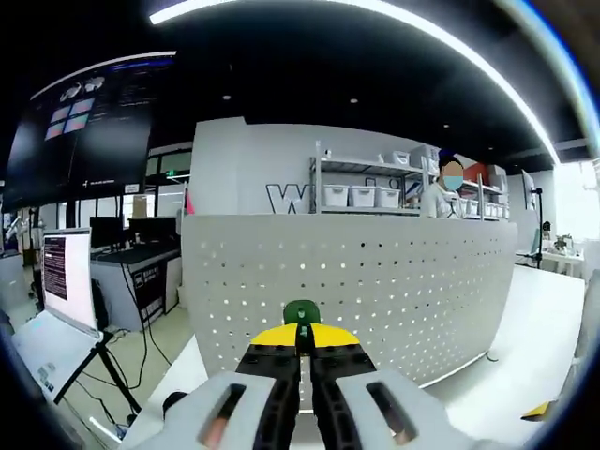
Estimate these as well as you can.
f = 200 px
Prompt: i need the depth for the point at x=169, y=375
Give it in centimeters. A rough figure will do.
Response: It's roughly 30 cm from the lens.

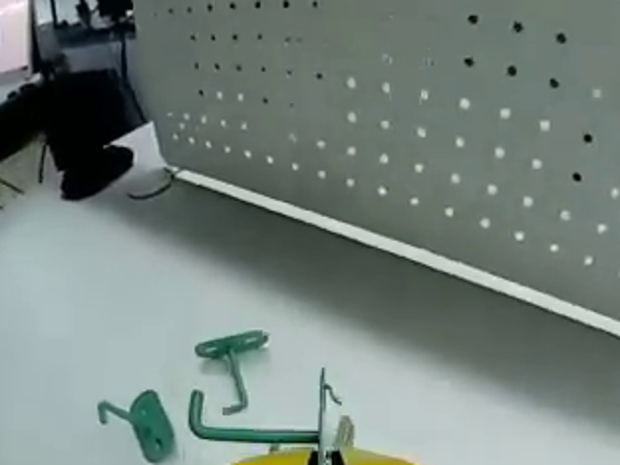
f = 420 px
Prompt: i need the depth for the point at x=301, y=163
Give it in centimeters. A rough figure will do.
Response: It's roughly 33 cm from the lens.

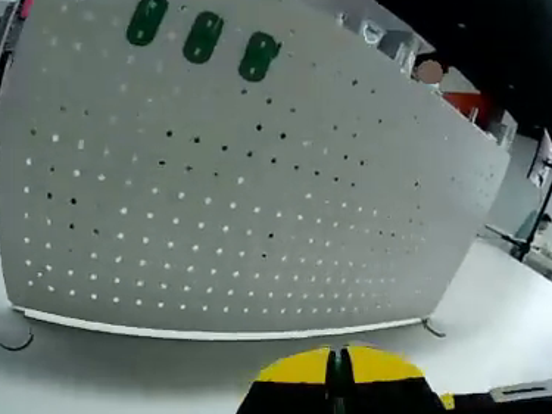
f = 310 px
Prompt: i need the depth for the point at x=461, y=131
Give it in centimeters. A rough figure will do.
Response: It's roughly 38 cm from the lens.

